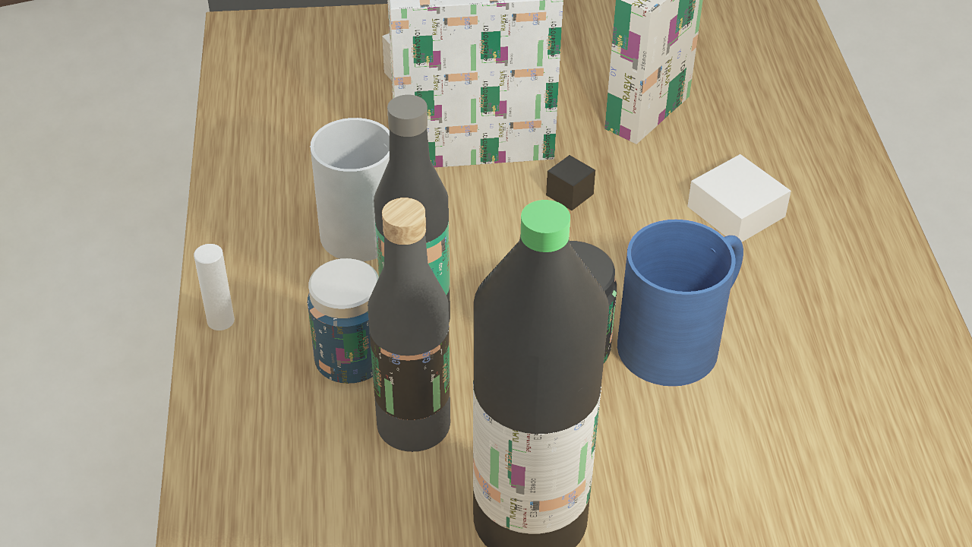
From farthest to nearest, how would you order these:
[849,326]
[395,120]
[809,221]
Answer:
[809,221] > [849,326] > [395,120]

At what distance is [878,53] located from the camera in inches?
109.36

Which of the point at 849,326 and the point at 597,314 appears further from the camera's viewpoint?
the point at 849,326

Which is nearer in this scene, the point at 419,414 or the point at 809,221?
the point at 419,414

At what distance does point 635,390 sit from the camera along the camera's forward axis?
1.15 meters

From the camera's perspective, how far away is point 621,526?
1051 millimetres

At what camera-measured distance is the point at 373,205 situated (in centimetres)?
121.1

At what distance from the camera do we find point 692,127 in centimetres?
139.4

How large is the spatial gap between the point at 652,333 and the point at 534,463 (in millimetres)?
217

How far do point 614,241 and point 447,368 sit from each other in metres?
0.28

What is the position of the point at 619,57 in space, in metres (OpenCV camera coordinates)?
(0.128, -0.207, 1.321)

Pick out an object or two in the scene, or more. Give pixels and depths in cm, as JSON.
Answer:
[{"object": "mug", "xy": [348, 187], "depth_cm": 119.0}, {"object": "jar", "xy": [342, 319], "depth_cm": 109.4}]

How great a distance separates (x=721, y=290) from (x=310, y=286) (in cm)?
32.6

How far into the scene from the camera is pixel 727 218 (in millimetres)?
1266

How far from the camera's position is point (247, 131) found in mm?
1384

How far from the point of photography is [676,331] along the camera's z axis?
3.620 ft

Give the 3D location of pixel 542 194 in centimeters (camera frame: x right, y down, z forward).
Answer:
(5.4, -7.6, 132.1)

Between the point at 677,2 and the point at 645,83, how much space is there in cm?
8.1
